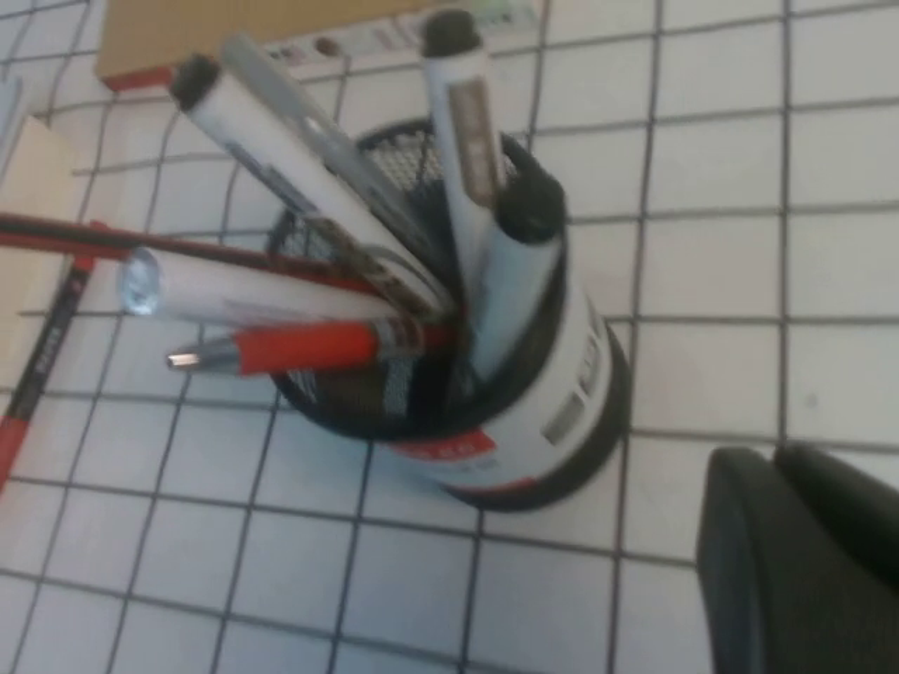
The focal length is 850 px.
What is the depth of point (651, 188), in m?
0.32
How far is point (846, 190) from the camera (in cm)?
28.7
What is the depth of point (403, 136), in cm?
24.4
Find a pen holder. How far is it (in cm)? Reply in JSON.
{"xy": [520, 445], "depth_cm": 23.9}
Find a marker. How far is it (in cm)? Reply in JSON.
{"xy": [160, 284], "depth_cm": 18.7}
